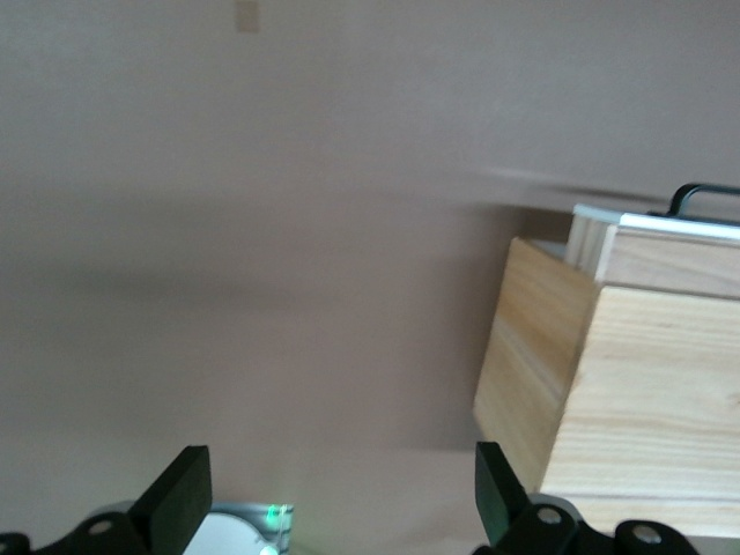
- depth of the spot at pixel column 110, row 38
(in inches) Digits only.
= 18.0
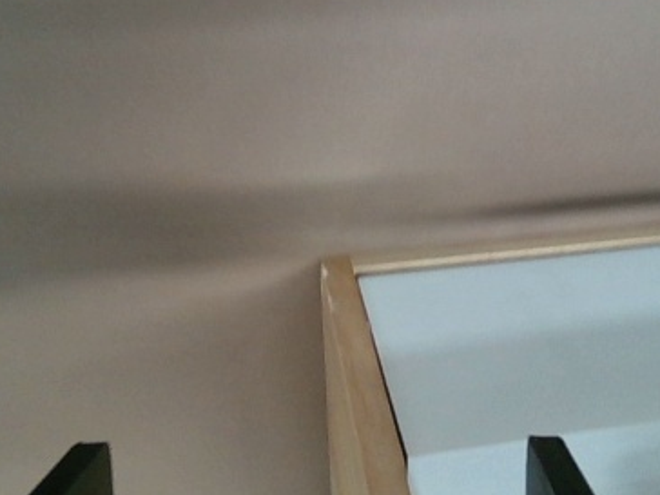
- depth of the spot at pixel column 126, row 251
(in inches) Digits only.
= 10.8
